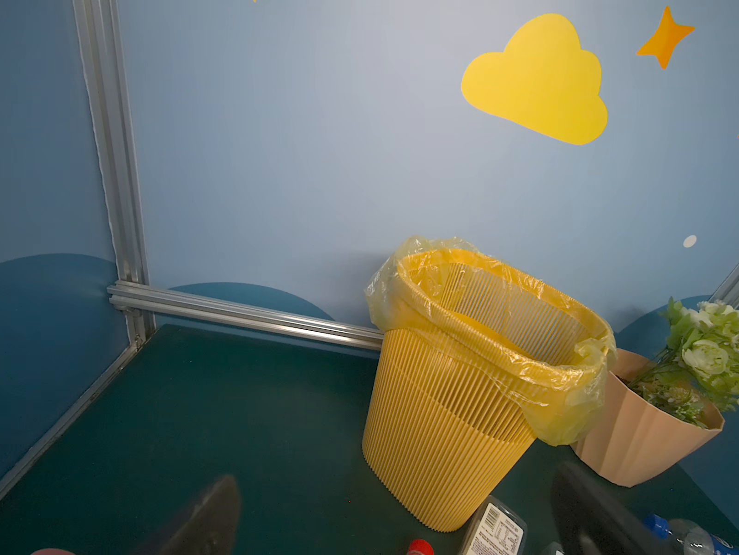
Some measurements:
Q: What's the range from the camera to the yellow bin at (470, 393), in centimetres? Return JSON.
A: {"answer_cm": 31.0}
Q: nearer the camera? the spot at pixel (497, 58) or the spot at pixel (137, 311)
Return JSON.
A: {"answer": "spot at pixel (497, 58)"}
Q: What is the true 3D distance from the yellow bin at (470, 393) to the spot at pixel (670, 443), in centimetres? Return JSON.
A: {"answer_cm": 42.1}
